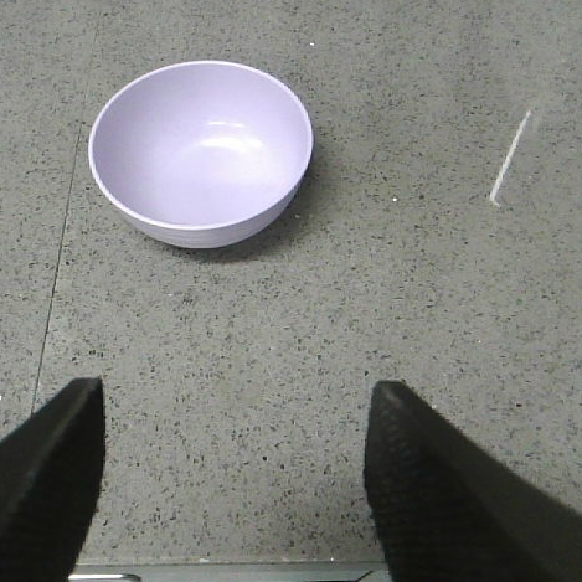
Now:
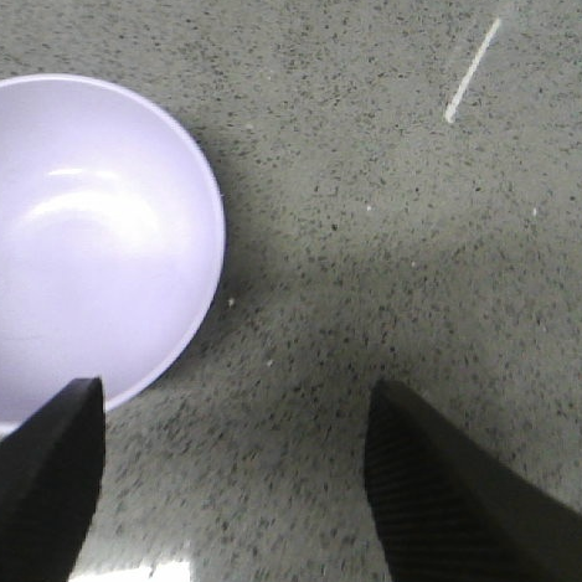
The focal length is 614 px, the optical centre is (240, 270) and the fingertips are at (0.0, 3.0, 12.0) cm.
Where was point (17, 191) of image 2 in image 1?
[188, 130]
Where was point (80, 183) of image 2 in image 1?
[227, 131]
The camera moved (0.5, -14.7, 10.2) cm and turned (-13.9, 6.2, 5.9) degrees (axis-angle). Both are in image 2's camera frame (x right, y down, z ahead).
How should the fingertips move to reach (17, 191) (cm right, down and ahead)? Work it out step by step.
Same point in image 1: (188, 130)
Lens distortion: small
Without the rotation = (188, 130) rotated by (13.9, -6.2, -5.9) degrees = (88, -33)
Parallax in y = -33 - 191 = -224 px
Pixels from centre = -33 - 270 = -303 px
Depth = (focal length * move down - pixels from centre * move ahead) / parallax = (614 * (-14.7) - (-303) * 10.2) / (-224) = (-9025.8 - (-3090.6)) / (-224) = -5935.2 / (-224) = 26.5 cm
Right of the camera = (x - centre x) * depth / focal length = (17 - 240) * 26.5 / 614 = -9.6 cm
Down from the camera = (y - centre y) * depth / focal length = (191 - 270) * 26.5 / 614 = -3.4 cm
From the fingertips = (right, down, depth) - fingertips = (-9.6, -3.4, 26.5) - (0.0, 3.0, 12.0) = (-9.6, -6.4, 14.5) cm
Between the fingers? no
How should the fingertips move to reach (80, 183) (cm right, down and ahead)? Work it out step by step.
Same point in image 1: (227, 131)
Lens distortion: small
Without the rotation = (227, 131) rotated by (13.9, -6.2, -5.9) degrees = (132, -34)
Parallax in y = -34 - 183 = -217 px
Pixels from centre = -34 - 270 = -304 px
Depth = (focal length * move down - pixels from centre * move ahead) / parallax = (614 * (-14.7) - (-304) * 10.2) / (-217) = (-9025.8 - (-3100.8)) / (-217) = -5925 / (-217) = 27.3 cm
Right of the camera = (x - centre x) * depth / focal length = (80 - 240) * 27.3 / 614 = -7.1 cm
Down from the camera = (y - centre y) * depth / focal length = (183 - 270) * 27.3 / 614 = -3.9 cm
From the fingertips = (right, down, depth) - fingertips = (-7.1, -3.9, 27.3) - (0.0, 3.0, 12.0) = (-7.1, -6.9, 15.3) cm
Between the fingers? no
